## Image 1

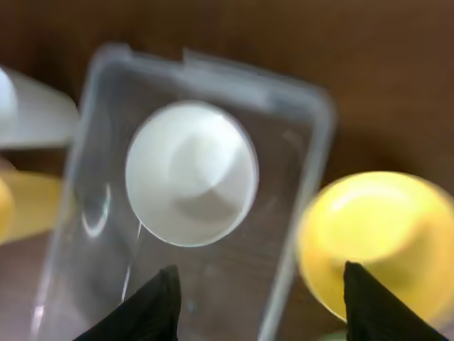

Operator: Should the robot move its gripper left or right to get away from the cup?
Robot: right
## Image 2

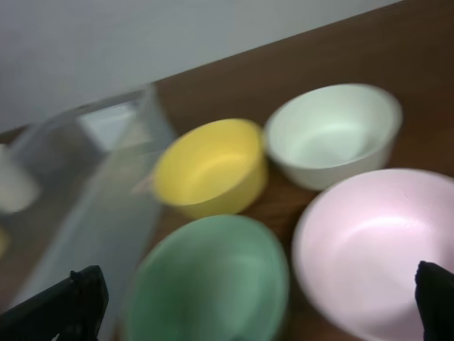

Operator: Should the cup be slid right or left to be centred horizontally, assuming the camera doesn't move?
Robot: left
